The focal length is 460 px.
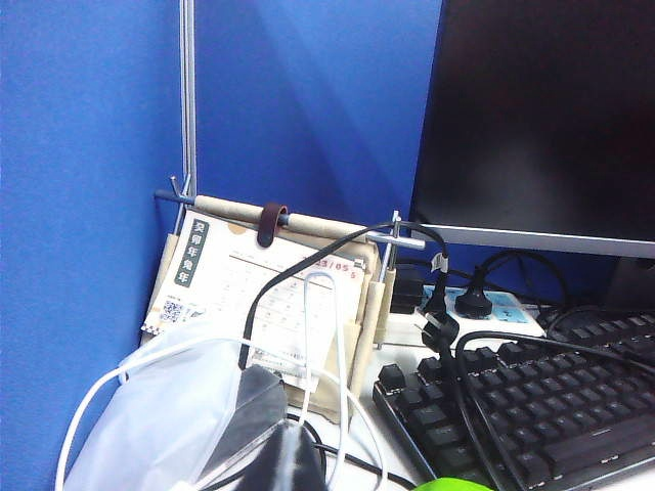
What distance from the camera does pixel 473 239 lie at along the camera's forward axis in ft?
1.401

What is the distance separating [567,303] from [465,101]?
1.097ft

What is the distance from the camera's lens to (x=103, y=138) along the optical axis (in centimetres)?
30.5

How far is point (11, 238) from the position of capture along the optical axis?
0.213 m

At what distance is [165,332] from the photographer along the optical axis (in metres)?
0.367

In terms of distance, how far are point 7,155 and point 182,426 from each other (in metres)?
0.179

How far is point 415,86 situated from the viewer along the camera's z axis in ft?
1.675

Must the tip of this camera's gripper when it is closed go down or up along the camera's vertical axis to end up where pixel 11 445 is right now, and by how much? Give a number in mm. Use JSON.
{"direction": "down", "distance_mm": 57}

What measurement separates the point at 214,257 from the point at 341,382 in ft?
0.495

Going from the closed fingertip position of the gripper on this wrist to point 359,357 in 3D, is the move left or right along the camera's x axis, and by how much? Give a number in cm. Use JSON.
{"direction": "right", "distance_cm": 2.8}

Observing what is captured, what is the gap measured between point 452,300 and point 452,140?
20.5 centimetres

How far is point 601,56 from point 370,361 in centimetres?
32.8

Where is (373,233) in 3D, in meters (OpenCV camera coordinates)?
(0.029, -0.010, 0.371)

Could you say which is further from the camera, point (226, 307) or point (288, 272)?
point (226, 307)

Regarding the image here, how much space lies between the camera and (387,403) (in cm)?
36.5

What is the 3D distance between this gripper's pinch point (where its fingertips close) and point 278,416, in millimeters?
265

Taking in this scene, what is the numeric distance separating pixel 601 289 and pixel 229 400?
484 millimetres

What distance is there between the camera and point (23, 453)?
0.232m

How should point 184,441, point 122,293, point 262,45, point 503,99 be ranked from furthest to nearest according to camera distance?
point 262,45 → point 503,99 → point 122,293 → point 184,441

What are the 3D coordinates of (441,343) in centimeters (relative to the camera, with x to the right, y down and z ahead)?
(9.3, 8.5, 41.0)

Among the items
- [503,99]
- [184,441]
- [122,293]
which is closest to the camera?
[184,441]

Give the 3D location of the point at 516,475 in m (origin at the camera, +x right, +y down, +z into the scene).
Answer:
(0.113, 0.143, 0.292)

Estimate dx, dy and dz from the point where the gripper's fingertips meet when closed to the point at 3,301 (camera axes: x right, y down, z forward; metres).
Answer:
(-0.141, -0.013, 0.115)

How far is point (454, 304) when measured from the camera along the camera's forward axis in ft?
1.685

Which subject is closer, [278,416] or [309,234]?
[278,416]

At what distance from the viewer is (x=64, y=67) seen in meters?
0.249

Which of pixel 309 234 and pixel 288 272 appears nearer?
pixel 288 272
